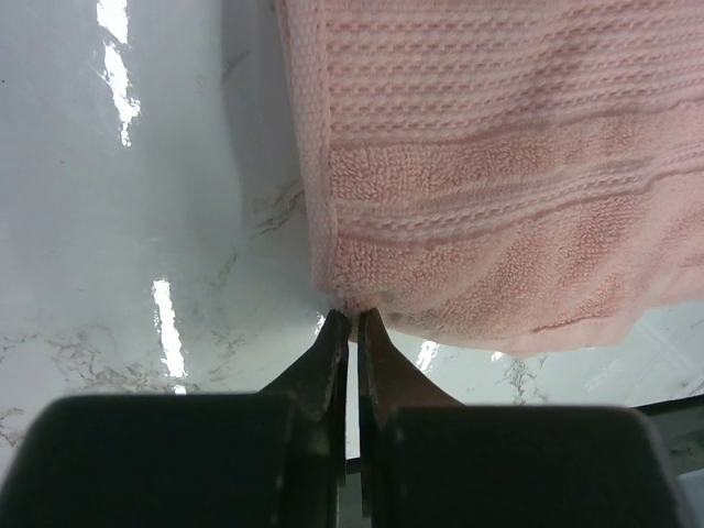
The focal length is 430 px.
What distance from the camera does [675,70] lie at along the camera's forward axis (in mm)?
122

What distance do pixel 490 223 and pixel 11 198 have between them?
0.13 meters

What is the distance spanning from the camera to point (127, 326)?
13.0 cm

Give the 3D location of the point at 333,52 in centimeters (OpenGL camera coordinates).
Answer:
(-0.5, 4.8, -9.6)

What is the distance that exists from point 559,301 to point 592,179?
0.05 metres

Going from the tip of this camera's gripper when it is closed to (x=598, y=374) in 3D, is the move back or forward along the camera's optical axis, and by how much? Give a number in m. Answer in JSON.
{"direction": "forward", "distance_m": 0.079}

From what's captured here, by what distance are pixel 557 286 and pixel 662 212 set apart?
1.90 inches

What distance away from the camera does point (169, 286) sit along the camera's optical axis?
4.95 inches

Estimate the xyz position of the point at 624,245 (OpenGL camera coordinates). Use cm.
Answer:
(9.9, 0.7, -15.9)

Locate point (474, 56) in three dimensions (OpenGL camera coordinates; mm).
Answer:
(28, 51, -104)

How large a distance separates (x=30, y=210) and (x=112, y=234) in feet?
0.06

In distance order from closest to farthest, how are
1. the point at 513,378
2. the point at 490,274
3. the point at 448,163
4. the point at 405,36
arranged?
the point at 405,36 → the point at 448,163 → the point at 490,274 → the point at 513,378

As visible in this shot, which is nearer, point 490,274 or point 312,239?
point 312,239

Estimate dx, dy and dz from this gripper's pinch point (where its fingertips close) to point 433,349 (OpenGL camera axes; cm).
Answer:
(3.3, -1.6, -2.7)

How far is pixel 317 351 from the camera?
10.5cm

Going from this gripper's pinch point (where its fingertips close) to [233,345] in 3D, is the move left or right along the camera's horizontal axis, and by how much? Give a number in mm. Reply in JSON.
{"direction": "left", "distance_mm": 41}

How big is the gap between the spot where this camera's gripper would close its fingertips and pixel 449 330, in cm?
3.7

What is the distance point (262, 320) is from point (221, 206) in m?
0.04

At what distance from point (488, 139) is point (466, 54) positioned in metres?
0.03

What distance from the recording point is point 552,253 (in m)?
0.15

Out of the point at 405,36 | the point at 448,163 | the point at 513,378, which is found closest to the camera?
the point at 405,36

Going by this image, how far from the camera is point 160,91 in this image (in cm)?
9.5

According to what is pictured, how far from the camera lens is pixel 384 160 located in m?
0.11

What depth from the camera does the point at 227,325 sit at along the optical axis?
5.52 inches

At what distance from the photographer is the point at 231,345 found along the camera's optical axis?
0.15 metres

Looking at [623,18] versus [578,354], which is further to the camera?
[578,354]

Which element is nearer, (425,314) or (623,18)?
(623,18)
